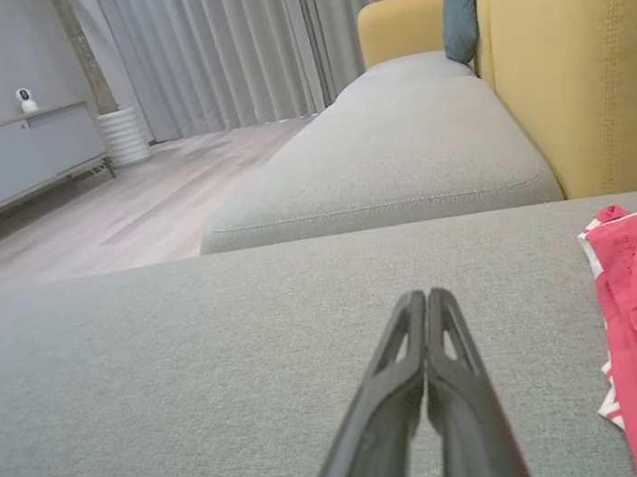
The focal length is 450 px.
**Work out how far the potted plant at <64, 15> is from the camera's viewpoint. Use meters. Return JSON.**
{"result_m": 3.34}

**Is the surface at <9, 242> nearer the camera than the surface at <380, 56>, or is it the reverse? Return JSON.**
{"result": "surface at <9, 242>"}

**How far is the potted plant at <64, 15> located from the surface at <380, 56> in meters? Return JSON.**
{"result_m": 2.08}

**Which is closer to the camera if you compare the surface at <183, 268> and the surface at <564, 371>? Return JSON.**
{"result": "surface at <564, 371>"}

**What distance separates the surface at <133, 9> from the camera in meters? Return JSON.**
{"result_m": 3.84}

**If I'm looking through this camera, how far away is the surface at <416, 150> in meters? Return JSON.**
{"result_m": 0.71}

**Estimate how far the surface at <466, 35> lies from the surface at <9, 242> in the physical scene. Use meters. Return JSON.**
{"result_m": 2.23}

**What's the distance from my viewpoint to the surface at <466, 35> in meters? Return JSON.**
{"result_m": 1.64}

